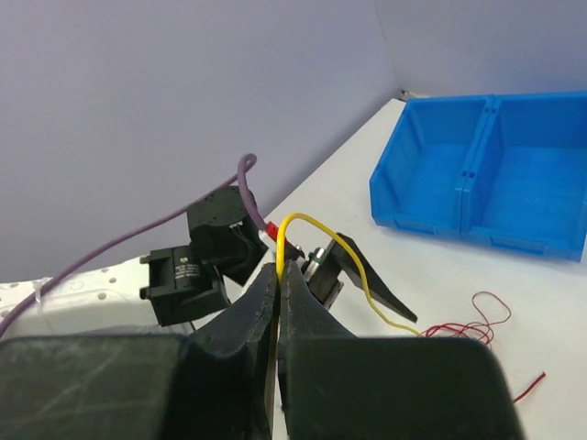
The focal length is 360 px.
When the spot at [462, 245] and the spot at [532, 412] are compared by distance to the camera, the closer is the spot at [532, 412].
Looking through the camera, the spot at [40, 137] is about 56.0 centimetres away.
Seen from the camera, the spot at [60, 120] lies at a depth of 56.3 centimetres.
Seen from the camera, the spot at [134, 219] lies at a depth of 71.4 centimetres.
